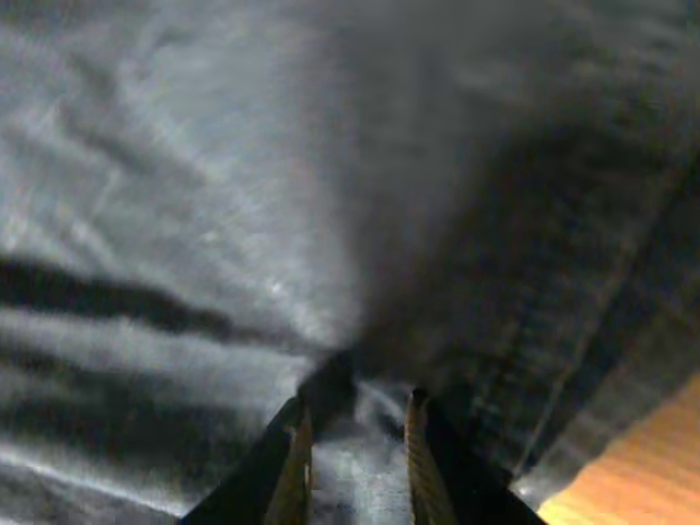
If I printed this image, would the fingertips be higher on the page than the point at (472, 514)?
yes
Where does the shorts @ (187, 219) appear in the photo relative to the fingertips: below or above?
above
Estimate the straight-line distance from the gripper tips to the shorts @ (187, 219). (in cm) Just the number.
5.7
